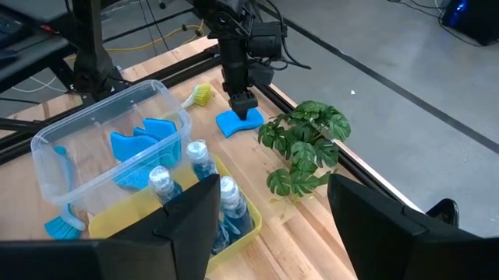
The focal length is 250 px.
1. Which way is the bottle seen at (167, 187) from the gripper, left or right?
Pretty sure it's left.
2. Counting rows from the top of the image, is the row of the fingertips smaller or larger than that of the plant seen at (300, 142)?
The row number is larger for the fingertips.
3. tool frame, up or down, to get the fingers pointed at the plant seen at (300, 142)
In gripper coordinates, pointing straight at the plant seen at (300, 142) requires the gripper to move down.
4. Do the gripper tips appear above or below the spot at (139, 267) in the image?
The gripper tips appear above the spot at (139, 267) in the image.
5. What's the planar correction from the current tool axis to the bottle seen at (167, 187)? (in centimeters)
The gripper should go 13.9 centimeters left and 14.0 centimeters down.
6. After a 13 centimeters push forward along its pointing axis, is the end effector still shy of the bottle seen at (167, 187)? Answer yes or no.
Yes.
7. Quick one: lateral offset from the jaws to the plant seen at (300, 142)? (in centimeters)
Roughly 7.2 centimeters right.
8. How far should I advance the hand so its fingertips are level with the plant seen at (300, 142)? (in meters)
Close to 0.331 meters.
